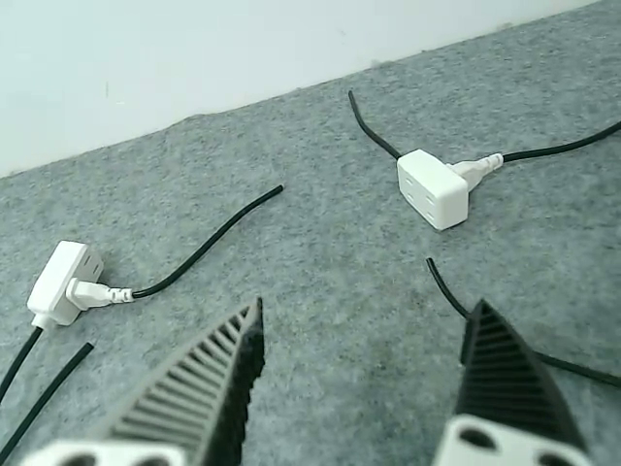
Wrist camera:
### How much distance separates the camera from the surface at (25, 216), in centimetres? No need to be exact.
Maybe 37 cm.

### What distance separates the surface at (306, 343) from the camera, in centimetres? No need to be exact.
It's about 23 cm away.

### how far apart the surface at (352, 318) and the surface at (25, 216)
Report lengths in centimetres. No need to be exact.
About 30 cm.

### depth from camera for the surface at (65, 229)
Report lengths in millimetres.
Its depth is about 344 mm.

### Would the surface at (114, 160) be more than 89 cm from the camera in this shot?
No

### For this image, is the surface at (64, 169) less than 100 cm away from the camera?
Yes

